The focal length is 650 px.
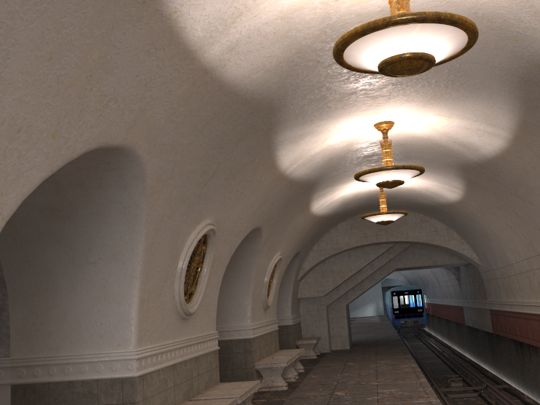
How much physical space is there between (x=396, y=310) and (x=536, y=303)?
1104 inches

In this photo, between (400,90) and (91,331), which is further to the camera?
(400,90)

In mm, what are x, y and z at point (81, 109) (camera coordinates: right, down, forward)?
(-1231, -610, 4248)

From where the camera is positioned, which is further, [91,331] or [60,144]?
[91,331]

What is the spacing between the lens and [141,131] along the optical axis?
5161mm

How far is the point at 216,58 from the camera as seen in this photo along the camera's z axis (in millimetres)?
5244

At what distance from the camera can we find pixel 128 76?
4.48m

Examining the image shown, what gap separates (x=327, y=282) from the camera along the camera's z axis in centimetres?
1948

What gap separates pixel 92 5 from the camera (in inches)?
144

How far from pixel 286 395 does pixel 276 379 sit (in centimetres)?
81

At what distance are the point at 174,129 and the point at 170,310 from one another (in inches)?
102

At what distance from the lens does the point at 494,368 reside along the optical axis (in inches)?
765

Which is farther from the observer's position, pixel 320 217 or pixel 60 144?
pixel 320 217

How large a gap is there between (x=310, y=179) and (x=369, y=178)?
2.34m

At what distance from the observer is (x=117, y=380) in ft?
20.8

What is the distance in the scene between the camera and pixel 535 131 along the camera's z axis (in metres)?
7.89

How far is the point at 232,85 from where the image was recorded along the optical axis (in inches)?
231

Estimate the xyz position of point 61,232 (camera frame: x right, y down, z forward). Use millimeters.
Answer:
(-2001, 282, 6277)

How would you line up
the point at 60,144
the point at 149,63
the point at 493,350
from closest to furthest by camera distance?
the point at 60,144
the point at 149,63
the point at 493,350

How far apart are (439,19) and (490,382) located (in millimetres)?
16297

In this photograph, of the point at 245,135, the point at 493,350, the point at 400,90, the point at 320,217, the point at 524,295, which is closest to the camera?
the point at 245,135

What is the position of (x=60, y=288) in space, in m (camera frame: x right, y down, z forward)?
(-2.07, 0.85, 6.50)

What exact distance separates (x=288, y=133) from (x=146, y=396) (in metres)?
3.57
